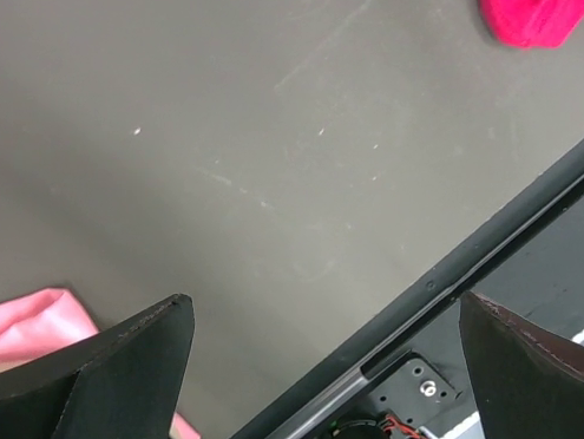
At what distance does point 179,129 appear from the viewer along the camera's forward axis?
30.8cm

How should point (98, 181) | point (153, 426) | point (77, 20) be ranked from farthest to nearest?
point (98, 181) → point (77, 20) → point (153, 426)

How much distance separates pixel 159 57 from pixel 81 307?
18.2 cm

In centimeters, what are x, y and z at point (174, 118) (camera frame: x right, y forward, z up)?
(-7.5, 30.5, 6.4)

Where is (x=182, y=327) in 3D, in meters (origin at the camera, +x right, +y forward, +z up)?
(-0.033, 0.139, -0.033)

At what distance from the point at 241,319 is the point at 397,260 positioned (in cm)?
13.1

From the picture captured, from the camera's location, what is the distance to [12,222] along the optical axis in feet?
1.040

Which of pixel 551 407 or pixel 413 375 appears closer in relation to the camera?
pixel 551 407

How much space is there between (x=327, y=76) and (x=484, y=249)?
197 millimetres

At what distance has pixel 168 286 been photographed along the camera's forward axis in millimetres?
345

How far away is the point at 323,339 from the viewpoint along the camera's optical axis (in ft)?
1.237

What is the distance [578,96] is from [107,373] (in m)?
0.361

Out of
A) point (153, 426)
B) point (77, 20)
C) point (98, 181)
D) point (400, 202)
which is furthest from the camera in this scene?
point (400, 202)

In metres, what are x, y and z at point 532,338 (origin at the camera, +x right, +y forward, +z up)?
(0.053, 0.097, -0.026)

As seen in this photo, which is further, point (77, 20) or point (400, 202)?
point (400, 202)

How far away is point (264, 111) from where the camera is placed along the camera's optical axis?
309mm

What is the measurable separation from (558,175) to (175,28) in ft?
0.991

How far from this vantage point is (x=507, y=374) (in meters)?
0.103

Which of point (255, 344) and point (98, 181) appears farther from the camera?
point (255, 344)

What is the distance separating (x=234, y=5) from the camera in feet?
0.937

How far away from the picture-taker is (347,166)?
0.328 meters

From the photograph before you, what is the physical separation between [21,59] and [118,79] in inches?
2.13

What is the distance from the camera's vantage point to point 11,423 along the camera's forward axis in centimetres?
6.6
